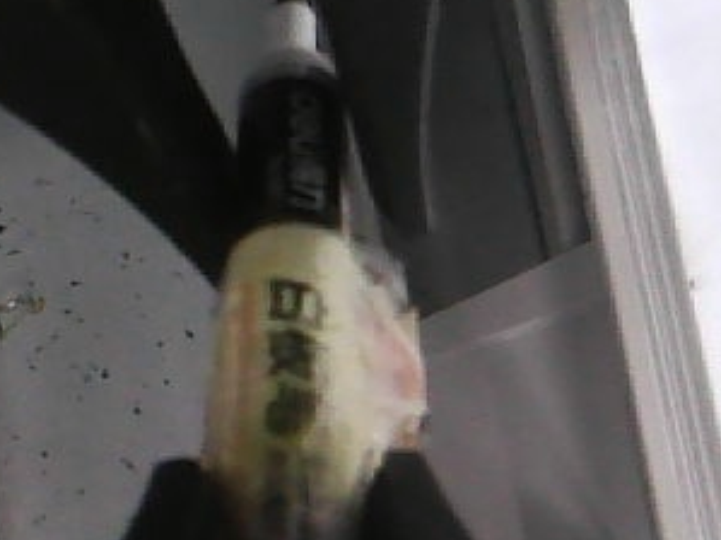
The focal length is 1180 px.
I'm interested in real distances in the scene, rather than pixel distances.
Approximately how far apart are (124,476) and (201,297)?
175 millimetres

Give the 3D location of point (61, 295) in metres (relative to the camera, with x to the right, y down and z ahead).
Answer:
(-0.273, 0.023, 1.063)

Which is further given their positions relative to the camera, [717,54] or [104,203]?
[104,203]

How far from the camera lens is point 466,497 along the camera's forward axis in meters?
0.576

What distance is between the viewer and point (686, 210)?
0.285m

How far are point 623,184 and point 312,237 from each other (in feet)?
0.577

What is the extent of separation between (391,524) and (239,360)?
28 mm

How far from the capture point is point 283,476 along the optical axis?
0.360 ft

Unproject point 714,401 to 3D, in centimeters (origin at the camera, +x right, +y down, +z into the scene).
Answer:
(8.2, 3.0, 28.1)

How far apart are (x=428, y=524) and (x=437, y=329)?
1.515 ft

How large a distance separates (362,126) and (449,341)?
1.367 feet

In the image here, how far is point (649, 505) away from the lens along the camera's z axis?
0.288m

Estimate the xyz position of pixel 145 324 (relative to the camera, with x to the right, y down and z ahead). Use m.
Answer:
(-0.197, 0.050, 1.072)

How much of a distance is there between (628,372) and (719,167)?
5.3 centimetres

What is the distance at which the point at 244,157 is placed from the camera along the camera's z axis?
0.146 m

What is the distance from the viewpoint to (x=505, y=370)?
1.603 feet

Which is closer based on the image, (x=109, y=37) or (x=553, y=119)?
(x=109, y=37)

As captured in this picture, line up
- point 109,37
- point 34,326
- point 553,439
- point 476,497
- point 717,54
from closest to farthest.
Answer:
point 109,37, point 717,54, point 553,439, point 476,497, point 34,326

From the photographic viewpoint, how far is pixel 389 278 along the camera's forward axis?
0.464 feet

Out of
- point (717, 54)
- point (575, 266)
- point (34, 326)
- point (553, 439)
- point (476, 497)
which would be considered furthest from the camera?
point (34, 326)

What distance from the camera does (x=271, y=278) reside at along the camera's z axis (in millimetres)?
128

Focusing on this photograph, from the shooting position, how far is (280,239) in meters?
0.131

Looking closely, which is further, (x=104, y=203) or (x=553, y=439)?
(x=104, y=203)
